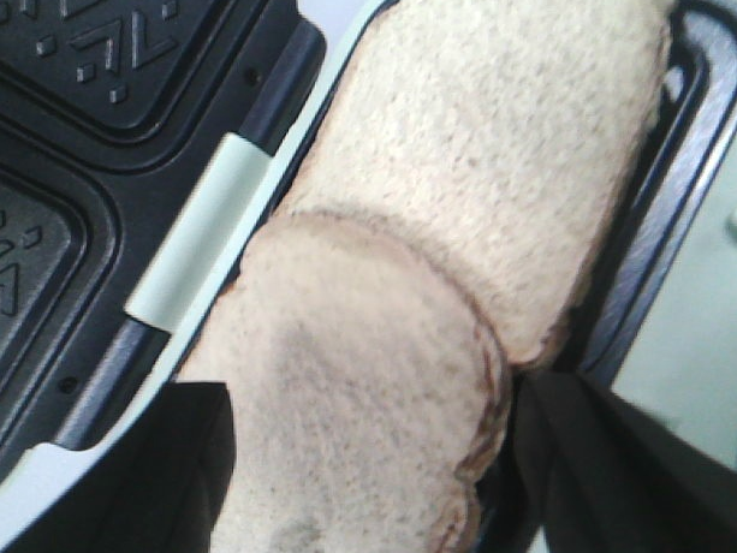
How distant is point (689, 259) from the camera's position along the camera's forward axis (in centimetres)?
14.3

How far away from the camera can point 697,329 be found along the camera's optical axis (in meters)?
0.137

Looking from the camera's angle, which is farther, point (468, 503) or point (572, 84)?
point (572, 84)

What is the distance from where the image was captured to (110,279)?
206mm

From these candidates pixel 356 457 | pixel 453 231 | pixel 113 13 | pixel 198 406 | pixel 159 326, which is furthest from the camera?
pixel 159 326

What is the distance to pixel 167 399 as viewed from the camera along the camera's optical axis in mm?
110

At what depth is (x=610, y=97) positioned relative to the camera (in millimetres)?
151

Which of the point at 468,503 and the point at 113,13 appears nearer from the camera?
the point at 468,503

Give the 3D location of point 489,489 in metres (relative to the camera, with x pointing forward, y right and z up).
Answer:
(0.148, 0.030, -0.052)

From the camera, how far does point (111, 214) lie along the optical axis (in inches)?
7.92

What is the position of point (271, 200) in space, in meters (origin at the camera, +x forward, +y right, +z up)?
(0.219, -0.036, 0.028)

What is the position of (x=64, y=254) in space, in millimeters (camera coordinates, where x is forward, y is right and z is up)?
(197, -101, 7)

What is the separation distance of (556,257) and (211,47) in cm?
14.2

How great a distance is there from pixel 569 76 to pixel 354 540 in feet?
0.423

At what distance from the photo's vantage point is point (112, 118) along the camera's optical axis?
0.194m

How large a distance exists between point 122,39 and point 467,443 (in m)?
0.163

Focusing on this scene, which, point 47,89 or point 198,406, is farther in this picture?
point 47,89

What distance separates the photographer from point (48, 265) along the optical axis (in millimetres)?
195

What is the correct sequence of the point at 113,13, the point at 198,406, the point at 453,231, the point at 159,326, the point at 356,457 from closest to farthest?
the point at 198,406 < the point at 356,457 < the point at 453,231 < the point at 113,13 < the point at 159,326

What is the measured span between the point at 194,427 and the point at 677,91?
0.146 m

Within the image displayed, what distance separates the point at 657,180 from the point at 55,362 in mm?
195

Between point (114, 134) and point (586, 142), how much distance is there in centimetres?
14.7

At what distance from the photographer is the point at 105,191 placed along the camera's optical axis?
0.198m
